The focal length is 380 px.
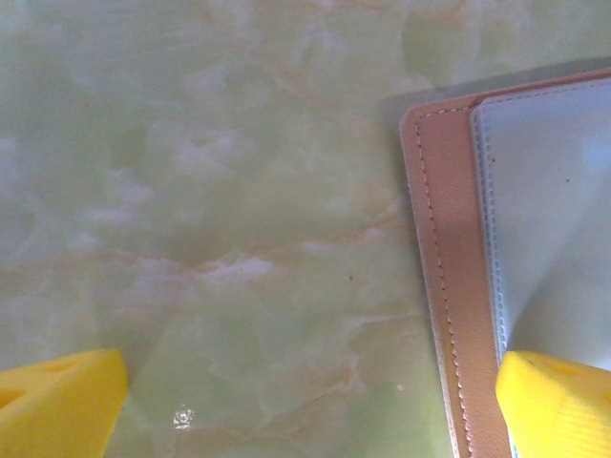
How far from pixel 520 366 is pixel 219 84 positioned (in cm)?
9.8

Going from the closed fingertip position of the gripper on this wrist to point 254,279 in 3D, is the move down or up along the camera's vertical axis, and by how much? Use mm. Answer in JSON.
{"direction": "up", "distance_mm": 17}

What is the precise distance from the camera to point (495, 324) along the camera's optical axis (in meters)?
0.094

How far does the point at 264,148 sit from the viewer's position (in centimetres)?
9.5

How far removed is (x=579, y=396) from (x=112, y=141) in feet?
0.375

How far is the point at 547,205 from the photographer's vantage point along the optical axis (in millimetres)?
92

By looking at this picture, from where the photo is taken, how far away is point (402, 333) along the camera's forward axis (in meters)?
0.098

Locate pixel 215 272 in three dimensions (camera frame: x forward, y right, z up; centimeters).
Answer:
(9.5, -2.3, -1.1)

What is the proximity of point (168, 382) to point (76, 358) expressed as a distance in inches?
0.89

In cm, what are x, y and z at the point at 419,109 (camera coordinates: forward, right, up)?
(9.4, 2.9, 3.0)

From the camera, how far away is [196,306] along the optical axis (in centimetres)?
9.5

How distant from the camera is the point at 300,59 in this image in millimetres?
95

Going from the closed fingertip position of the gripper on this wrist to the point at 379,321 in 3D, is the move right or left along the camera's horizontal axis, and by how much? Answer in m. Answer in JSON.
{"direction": "right", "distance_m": 0.018}

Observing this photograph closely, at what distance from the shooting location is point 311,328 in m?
0.097

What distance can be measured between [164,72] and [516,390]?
11.4 centimetres

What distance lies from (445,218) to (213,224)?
0.058 meters

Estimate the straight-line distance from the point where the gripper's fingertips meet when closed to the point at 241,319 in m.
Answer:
0.019

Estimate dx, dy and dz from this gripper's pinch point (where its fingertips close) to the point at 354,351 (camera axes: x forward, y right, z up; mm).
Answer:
(2, 12, -2)

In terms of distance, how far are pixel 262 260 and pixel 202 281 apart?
16 millimetres

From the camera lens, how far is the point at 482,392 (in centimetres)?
9.7

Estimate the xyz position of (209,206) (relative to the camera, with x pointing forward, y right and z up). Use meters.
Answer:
(0.095, -0.024, 0.006)

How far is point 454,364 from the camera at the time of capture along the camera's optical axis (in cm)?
9.7
